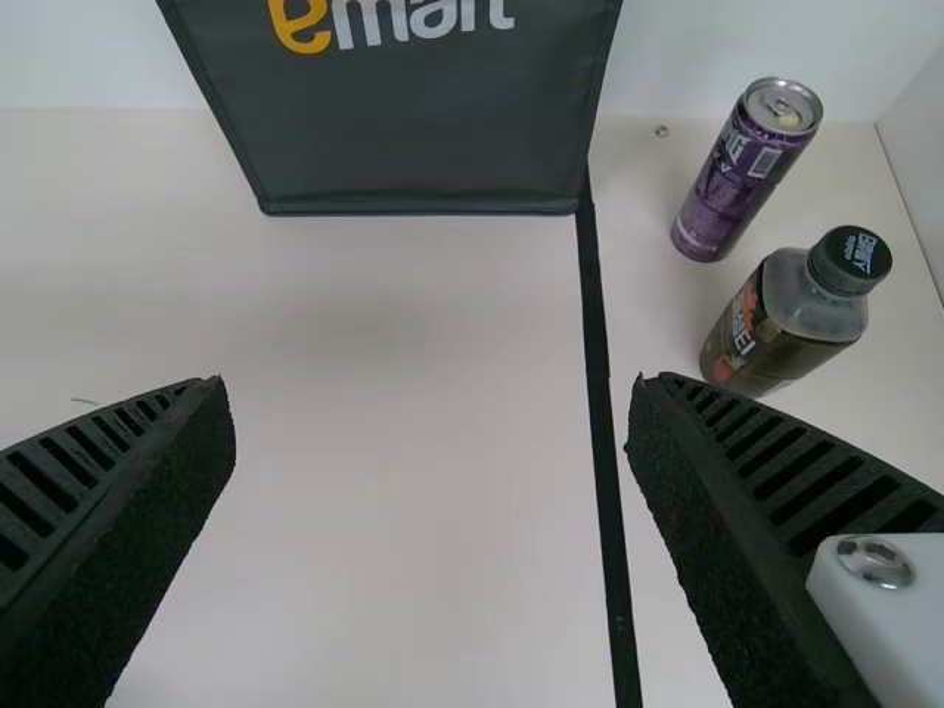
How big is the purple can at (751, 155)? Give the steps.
Real span ≈ 15.6 cm
Edge pixels: (685, 255), (799, 84)
Span in pixels = √((799 − 685)² + (255 − 84)²) = 206 px
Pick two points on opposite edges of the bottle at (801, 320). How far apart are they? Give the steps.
Real span ≈ 7.6 cm
Edge pixels: (762, 261), (827, 360)
Span in pixels = √((827 − 762)² + (360 − 261)²) = 118 px
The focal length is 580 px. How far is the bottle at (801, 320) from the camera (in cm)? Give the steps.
Depth = focal length × real span / span in pixels = 580 × 7.6 / 118 = 37.4 cm
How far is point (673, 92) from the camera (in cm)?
57.0
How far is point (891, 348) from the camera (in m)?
0.487
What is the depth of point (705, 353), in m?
0.463
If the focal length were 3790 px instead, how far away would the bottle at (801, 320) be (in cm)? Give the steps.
Depth = focal length × real span / span in pixels = 3790 × 7.6 / 118 = 244.1 cm
